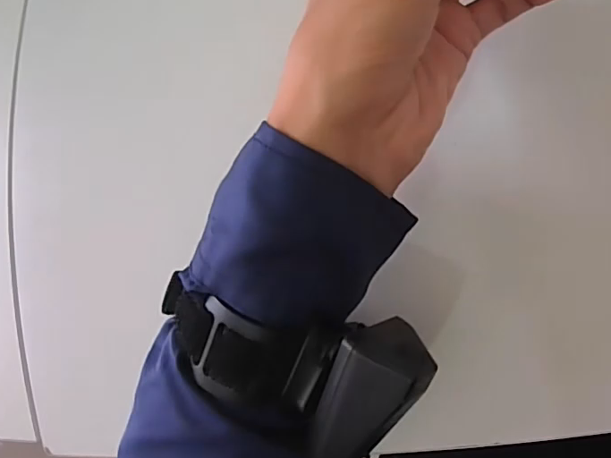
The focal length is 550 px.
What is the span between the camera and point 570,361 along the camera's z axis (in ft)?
0.73

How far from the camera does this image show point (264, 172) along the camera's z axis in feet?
0.60

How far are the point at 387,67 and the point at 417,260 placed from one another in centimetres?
10.6

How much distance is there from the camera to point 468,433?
23.9 centimetres

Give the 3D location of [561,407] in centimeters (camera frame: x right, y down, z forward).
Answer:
(11.7, 8.2, 22.3)

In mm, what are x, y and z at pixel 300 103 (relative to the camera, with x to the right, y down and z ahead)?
(-3, -41, 176)

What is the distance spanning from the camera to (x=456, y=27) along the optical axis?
0.711ft

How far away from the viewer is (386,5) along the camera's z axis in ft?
0.53

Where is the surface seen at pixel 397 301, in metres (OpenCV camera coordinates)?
(0.043, 0.034, 0.251)

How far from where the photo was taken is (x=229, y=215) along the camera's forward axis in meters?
0.19

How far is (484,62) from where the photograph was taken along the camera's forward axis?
245 millimetres

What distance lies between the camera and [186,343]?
0.20 m

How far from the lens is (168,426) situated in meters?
0.21
